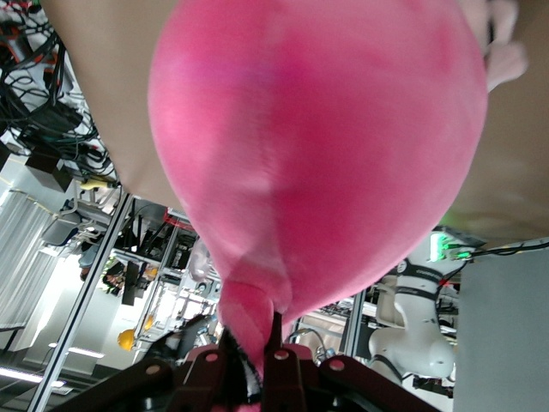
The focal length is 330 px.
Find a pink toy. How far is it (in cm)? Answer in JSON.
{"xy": [317, 124], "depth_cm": 13.5}
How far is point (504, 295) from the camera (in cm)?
152.7
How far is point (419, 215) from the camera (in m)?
0.157
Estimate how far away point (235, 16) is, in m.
0.131
